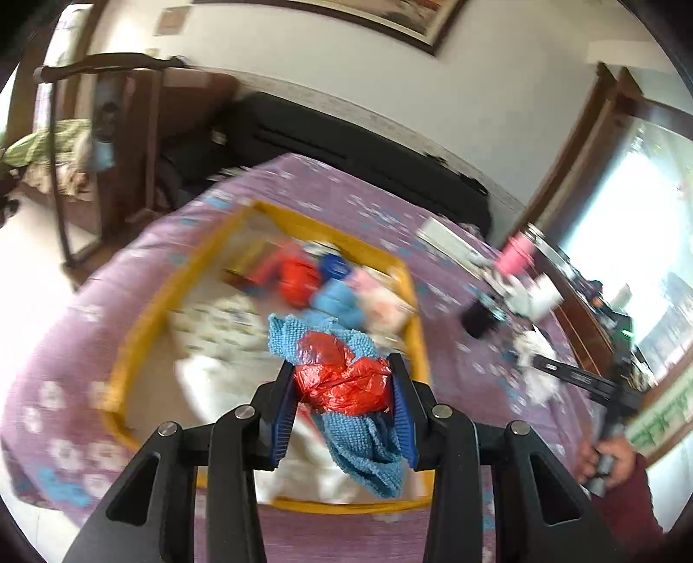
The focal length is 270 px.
Of pixel (x=204, y=108) and pixel (x=297, y=440), the more remote from the camera is pixel (x=204, y=108).
Of pixel (x=399, y=513) and pixel (x=480, y=123), the more remote from the camera is pixel (x=480, y=123).
Of pixel (x=316, y=509) and pixel (x=571, y=236), the more remote from the camera is pixel (x=571, y=236).
The real-world distance between pixel (x=571, y=236) and pixel (x=209, y=319) is approximately 2.00 m.
A straight line from pixel (x=204, y=108) to pixel (x=297, y=440) would be 1.68 m long.
By my estimate, pixel (x=209, y=319) is 0.19 m from the camera.
